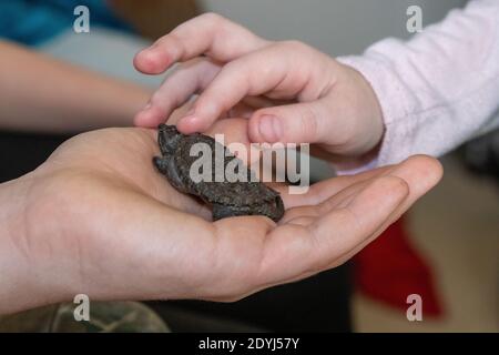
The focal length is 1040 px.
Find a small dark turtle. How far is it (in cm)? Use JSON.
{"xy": [213, 189], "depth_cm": 30.3}
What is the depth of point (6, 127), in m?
0.404
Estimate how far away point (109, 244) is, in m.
0.250
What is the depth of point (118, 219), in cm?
25.1
